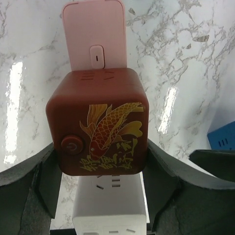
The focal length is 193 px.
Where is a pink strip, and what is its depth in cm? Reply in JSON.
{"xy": [93, 34], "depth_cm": 13.3}
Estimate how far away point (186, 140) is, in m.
0.297
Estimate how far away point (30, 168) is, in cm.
8.7
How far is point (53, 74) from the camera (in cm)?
21.8
